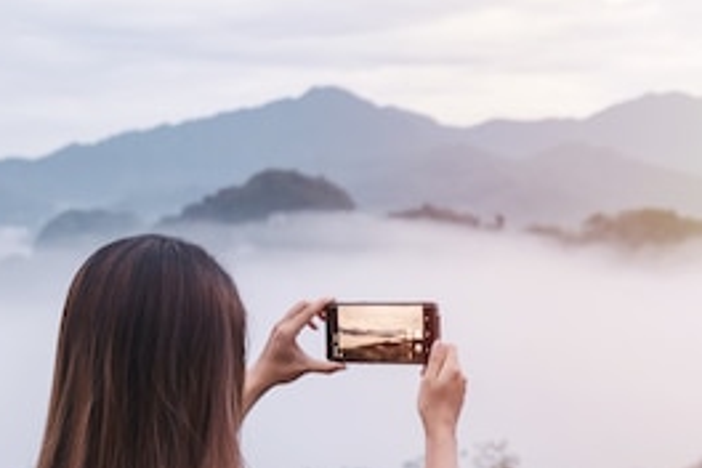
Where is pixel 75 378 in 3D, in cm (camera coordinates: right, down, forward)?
(-20, 11, 137)

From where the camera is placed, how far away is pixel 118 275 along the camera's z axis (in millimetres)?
1357

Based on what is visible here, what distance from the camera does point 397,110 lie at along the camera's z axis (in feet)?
20.9

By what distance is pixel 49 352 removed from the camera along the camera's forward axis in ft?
20.8

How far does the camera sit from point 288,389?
6153 mm

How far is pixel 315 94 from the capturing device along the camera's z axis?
635cm

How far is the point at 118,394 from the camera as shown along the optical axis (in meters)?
1.35

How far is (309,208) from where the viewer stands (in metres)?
6.51

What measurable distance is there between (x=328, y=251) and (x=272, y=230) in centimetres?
27

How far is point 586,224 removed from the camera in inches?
250

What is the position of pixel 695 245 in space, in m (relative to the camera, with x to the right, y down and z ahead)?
(1.17, 0.04, 6.27)

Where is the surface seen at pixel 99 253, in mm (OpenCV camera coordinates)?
(-182, 15, 1368)

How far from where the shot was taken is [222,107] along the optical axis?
647 cm
